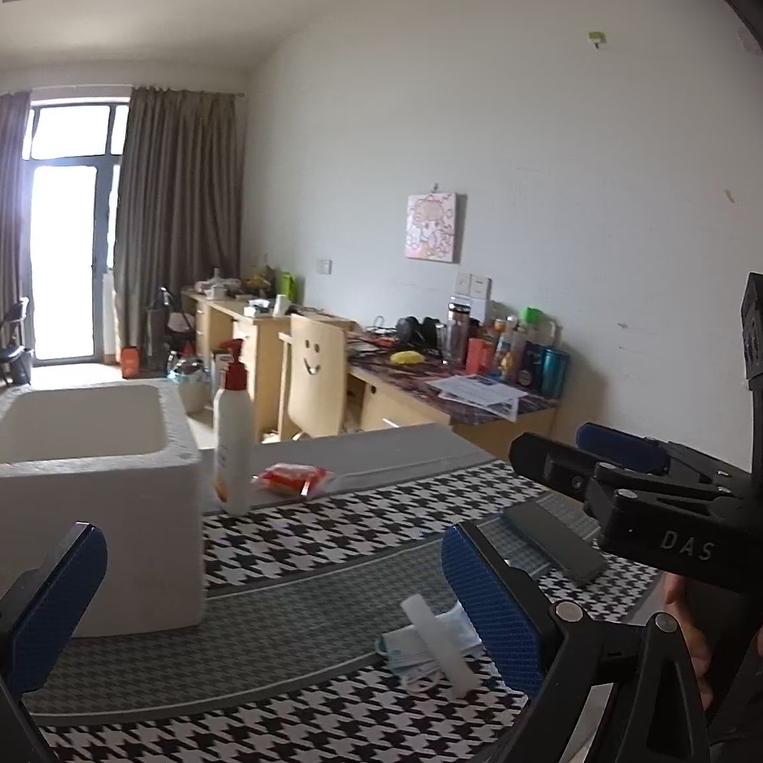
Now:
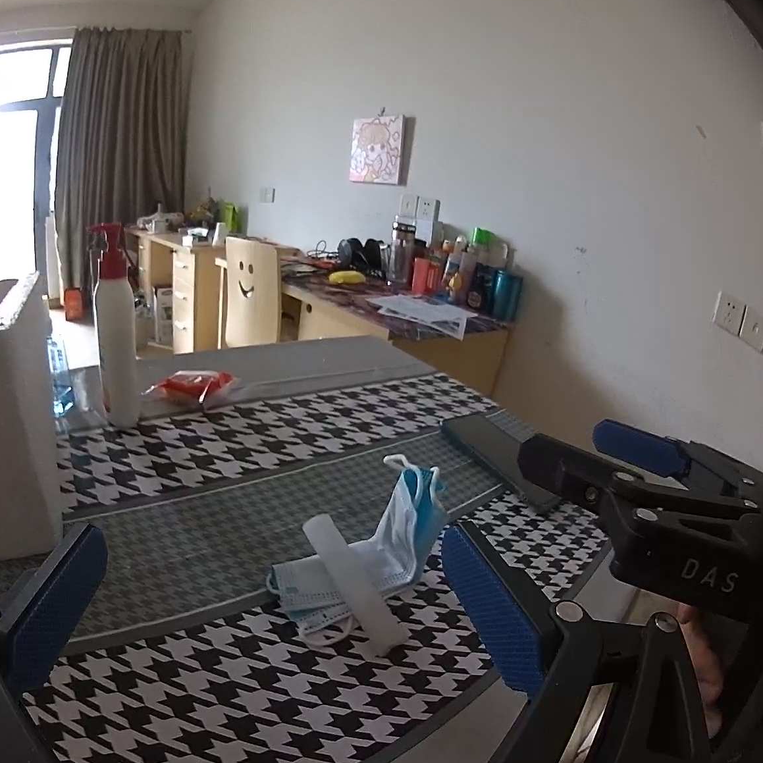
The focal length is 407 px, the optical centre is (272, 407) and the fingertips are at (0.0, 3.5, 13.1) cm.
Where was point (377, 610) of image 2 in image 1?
[458, 665]
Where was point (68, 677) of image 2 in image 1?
[224, 725]
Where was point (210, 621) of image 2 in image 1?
[335, 677]
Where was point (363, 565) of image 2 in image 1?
[446, 632]
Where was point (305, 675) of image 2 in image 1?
[407, 713]
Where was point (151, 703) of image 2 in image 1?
[295, 739]
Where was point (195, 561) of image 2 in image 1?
[318, 632]
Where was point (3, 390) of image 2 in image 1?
[187, 507]
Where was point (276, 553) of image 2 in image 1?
[379, 624]
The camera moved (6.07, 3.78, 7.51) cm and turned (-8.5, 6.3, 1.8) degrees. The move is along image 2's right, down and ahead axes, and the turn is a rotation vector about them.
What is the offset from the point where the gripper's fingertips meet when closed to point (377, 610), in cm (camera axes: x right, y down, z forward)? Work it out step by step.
In image 1: (458, 665)
Lens distortion: too large to triangulate
Estimated depth ≈ 22.0 cm
Right of the camera ≈ 6.4 cm
Down from the camera ≈ 12.4 cm
Offset = (right, down, depth) - fingertips = (6.4, 12.4, 22.0) - (0.0, 3.5, 13.1) = (6.4, 8.9, 8.9) cm
Is that point where the fingertips would close? no
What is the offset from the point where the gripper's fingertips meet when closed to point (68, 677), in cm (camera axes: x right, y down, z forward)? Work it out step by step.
In image 1: (224, 725)
Lens distortion: too large to triangulate
Estimated depth ≈ 16.5 cm
Right of the camera ≈ -11.2 cm
Down from the camera ≈ 14.8 cm
Offset = (right, down, depth) - fingertips = (-11.2, 14.8, 16.5) - (0.0, 3.5, 13.1) = (-11.2, 11.3, 3.4) cm
Is that point where the fingertips would close? no
